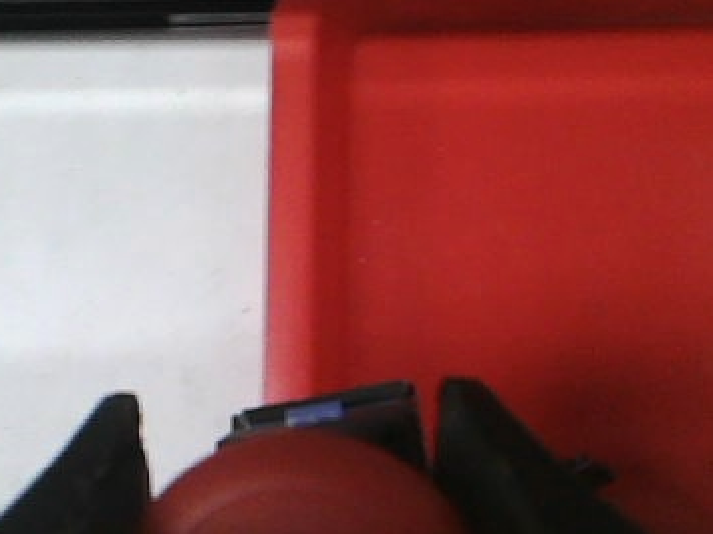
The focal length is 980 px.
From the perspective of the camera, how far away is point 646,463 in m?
0.292

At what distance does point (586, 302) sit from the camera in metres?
0.300

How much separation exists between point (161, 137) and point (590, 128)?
135 mm

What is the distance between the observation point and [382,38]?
0.311 metres

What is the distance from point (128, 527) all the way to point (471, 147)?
229 mm

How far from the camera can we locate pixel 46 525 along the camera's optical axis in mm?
83

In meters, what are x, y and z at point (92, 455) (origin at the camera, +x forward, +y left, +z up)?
(0.095, 0.026, -0.018)

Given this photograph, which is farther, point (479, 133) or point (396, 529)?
point (479, 133)

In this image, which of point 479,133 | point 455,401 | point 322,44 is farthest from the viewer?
point 479,133

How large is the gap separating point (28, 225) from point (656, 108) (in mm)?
200

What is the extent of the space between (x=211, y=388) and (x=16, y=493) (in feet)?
0.208

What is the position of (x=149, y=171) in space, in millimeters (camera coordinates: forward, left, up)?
(306, 66, 30)

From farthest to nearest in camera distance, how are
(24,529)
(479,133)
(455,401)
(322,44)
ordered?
(479,133), (322,44), (455,401), (24,529)

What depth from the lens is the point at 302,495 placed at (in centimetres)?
9.2

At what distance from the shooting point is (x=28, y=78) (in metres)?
0.311

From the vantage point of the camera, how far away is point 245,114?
310mm

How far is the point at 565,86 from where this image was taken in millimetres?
311

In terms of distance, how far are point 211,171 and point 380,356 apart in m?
0.078

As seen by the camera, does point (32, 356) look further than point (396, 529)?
Yes

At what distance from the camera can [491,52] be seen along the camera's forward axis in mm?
312

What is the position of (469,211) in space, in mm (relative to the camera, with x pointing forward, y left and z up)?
(304, -35, 17)

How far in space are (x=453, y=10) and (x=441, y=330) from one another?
0.096 m
